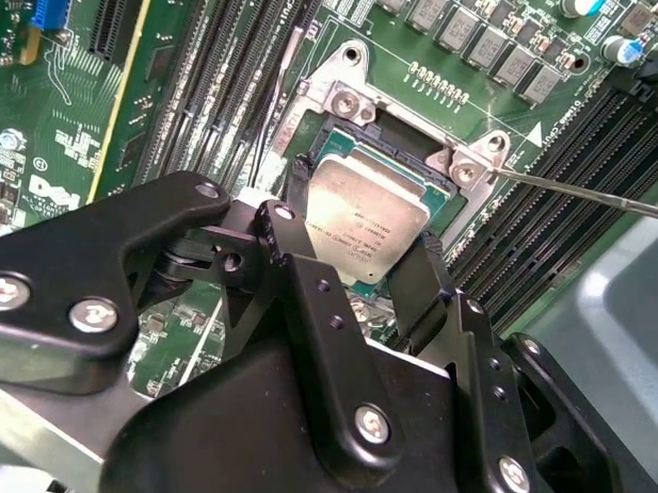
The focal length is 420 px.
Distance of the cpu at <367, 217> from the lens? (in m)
Roughly 0.145 m.

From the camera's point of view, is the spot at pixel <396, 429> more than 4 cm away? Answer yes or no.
Yes.

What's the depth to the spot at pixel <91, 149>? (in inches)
Roughly 5.9 in.

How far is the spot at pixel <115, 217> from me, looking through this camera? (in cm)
Roughly 8.2 cm.

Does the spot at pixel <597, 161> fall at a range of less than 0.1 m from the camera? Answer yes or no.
No.

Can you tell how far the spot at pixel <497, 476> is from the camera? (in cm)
Roughly 6.7 cm.

